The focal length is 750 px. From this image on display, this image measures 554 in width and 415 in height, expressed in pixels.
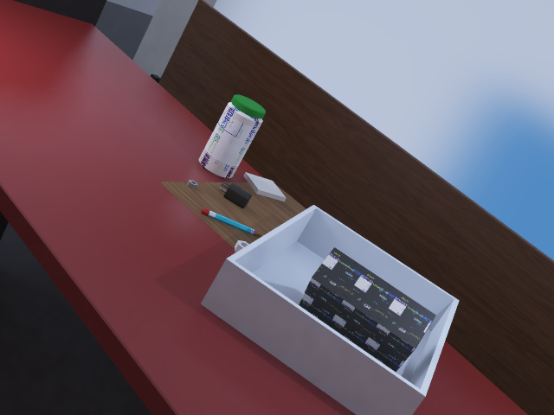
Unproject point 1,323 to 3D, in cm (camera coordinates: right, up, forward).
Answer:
(-74.5, -31.5, 204.0)

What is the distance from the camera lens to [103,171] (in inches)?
47.42

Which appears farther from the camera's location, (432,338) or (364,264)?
(364,264)

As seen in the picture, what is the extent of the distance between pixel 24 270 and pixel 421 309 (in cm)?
159.9

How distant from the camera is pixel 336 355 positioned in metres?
0.944

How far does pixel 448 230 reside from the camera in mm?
1658

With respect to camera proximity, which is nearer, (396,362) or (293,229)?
(396,362)

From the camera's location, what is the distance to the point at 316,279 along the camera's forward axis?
1038 millimetres

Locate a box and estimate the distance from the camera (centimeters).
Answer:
(366, 309), 102.6 centimeters

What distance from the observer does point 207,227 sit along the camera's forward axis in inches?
47.94

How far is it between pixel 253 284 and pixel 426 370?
0.846 feet

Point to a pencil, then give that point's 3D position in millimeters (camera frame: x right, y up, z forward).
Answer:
(230, 222), at (-78, -25, 1263)

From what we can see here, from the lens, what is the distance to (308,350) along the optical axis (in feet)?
3.133

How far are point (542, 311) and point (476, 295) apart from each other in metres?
0.143

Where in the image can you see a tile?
(264,187)

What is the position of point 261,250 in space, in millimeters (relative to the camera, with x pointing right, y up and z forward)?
(-22, -63, 1105)

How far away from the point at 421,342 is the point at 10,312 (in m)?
1.306

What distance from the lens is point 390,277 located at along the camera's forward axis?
51.56 inches

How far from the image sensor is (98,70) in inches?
65.06

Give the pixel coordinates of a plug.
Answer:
(235, 194)
